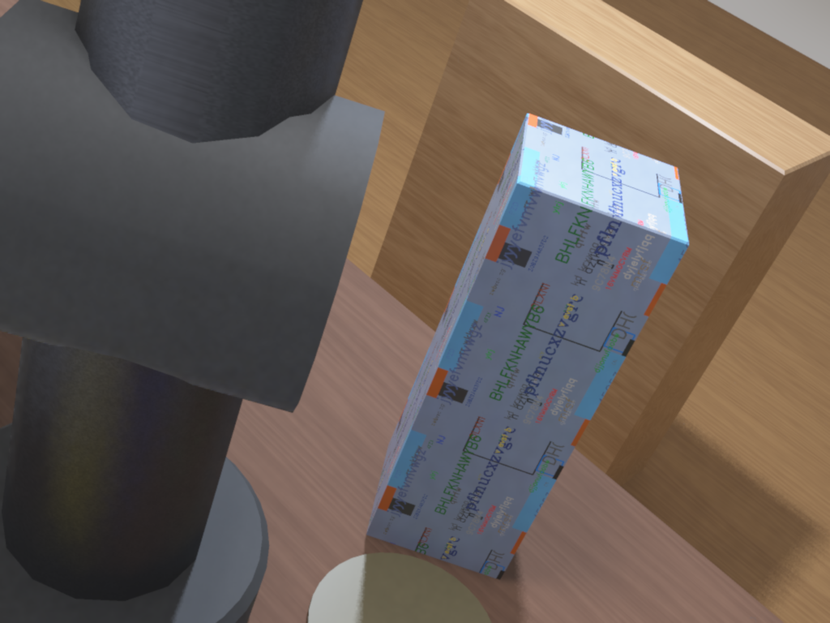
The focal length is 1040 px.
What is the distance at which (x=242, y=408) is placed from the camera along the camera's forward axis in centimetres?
55.2

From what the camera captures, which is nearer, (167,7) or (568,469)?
(167,7)

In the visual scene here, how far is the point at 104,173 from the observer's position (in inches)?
11.26

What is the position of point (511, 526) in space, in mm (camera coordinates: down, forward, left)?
(101, 491, -45)

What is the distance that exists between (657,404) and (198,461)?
1.39m

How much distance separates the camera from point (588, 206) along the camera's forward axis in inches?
15.51

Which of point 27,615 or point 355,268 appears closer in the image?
point 27,615

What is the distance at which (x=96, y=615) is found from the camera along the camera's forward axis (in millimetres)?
390

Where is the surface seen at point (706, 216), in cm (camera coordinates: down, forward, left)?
(-13.4, 146.4, -41.1)

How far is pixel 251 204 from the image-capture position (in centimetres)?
29.1

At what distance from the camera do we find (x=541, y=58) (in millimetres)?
1570

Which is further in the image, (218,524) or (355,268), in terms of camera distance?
(355,268)

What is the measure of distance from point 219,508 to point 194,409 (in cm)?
11.4

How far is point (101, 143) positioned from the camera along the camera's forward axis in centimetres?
28.6

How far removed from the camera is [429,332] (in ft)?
2.16

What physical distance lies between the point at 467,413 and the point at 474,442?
0.02 m

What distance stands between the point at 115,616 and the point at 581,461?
0.30 m
